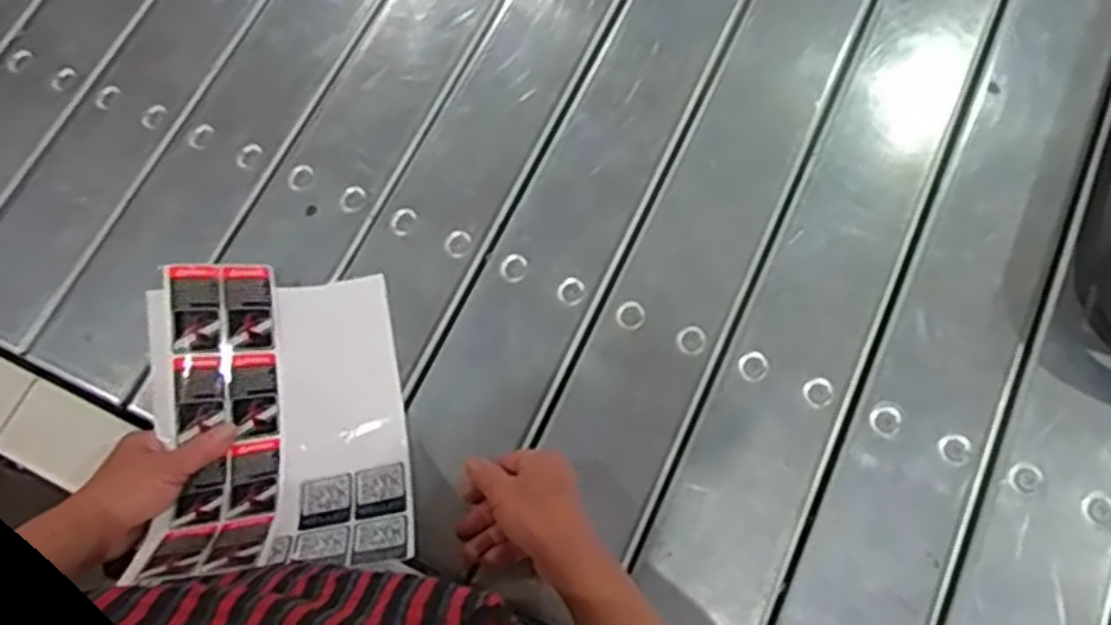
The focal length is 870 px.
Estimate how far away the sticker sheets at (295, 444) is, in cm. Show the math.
Edges: (265, 264), (265, 565)
Real size ~ 21.6 cm
Apparent size = 565 - 264 = 301 px
Distance = focal length * real size / apparent size = 870 * 21.6 / 301 = 62.4 cm
